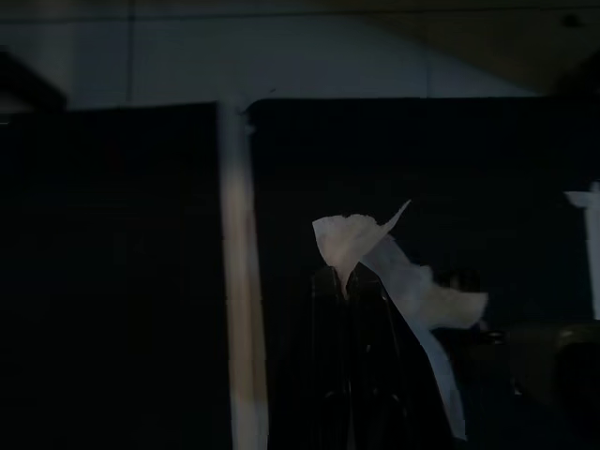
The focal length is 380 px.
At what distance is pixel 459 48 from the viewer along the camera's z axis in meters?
0.802

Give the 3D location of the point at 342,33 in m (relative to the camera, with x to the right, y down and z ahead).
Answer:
(0.080, -0.400, 0.791)

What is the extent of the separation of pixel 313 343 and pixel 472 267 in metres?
0.697

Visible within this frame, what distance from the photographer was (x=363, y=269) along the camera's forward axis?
0.320 ft

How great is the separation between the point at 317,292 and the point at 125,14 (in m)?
0.898

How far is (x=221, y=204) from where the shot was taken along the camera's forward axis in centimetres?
71.3

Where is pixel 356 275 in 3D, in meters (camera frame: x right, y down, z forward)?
(0.013, 0.013, 0.094)

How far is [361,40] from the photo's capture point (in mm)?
792

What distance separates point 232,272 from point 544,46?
81.5 centimetres

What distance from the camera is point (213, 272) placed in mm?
700

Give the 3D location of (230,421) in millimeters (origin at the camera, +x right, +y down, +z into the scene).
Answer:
(-132, 352, 673)

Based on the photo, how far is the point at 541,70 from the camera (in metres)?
0.810

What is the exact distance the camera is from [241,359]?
27.08 inches

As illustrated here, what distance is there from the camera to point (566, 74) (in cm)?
81.1

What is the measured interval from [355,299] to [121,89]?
81.3cm

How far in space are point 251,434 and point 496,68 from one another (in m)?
0.879

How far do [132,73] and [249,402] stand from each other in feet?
2.210

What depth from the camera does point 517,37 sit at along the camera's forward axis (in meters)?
0.816
